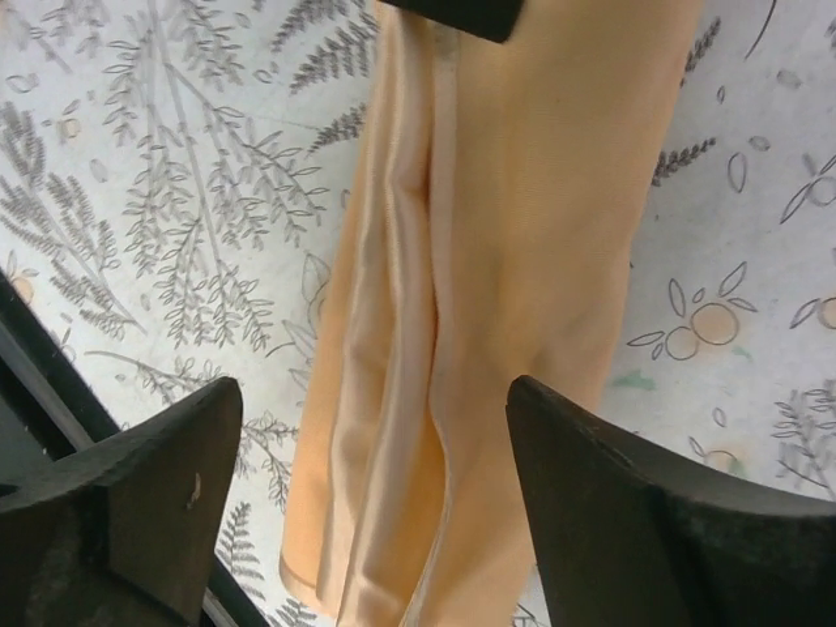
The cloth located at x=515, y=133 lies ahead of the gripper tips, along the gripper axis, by 42 millimetres.
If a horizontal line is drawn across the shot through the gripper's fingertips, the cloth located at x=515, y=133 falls above it.
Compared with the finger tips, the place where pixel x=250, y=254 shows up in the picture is higher.
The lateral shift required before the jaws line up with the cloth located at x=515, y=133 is 35 millimetres right.
